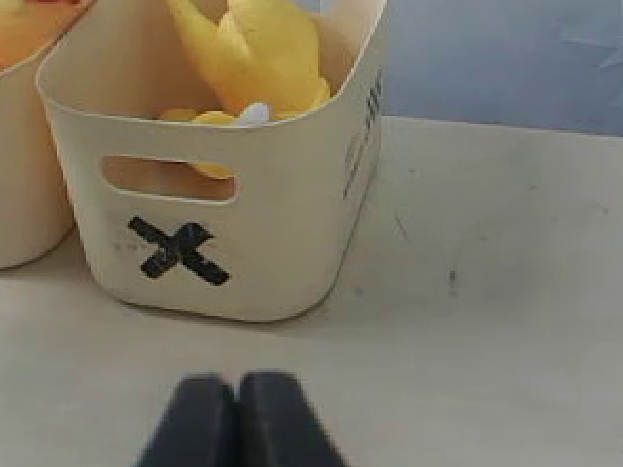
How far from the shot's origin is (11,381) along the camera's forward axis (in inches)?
22.62

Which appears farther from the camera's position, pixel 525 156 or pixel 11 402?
pixel 525 156

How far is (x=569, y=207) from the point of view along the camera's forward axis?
68.1 cm

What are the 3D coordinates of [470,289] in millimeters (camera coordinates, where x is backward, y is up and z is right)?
(-622, -32, 93)

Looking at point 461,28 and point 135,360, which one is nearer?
point 135,360

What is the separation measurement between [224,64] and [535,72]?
1.043 ft

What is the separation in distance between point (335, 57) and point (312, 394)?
255 millimetres

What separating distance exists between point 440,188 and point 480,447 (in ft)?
0.732

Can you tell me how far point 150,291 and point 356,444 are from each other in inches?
6.04

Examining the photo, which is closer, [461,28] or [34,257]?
[34,257]

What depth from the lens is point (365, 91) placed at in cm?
59.8

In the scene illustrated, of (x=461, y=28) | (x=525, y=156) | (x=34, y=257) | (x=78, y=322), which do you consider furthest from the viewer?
(x=461, y=28)

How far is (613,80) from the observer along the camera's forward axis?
33.80 inches

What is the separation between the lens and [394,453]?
0.525 metres

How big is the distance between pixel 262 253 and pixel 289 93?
0.140m

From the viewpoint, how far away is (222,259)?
56.7 cm

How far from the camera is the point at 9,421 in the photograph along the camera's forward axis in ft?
1.806

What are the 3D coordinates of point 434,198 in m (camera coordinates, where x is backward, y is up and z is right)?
(-0.694, 0.023, 0.081)

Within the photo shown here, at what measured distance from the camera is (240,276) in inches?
22.58

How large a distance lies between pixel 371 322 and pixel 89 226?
171 mm

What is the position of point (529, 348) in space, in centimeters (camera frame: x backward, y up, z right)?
(-58.0, -6.2, 11.8)

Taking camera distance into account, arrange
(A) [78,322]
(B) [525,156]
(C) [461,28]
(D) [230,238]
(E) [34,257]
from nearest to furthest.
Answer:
(D) [230,238], (A) [78,322], (E) [34,257], (B) [525,156], (C) [461,28]

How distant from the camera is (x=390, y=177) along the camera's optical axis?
0.716m
